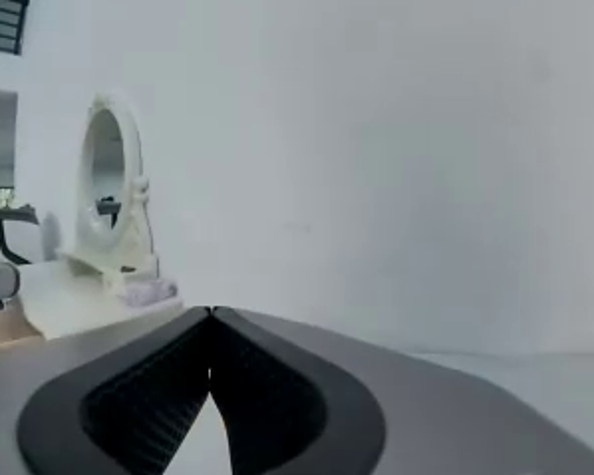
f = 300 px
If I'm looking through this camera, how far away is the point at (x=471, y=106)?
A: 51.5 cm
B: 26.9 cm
A

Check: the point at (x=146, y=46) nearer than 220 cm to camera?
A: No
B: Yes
B

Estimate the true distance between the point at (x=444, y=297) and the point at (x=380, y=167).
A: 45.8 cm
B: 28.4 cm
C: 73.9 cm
B

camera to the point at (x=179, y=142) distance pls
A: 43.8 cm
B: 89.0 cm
B

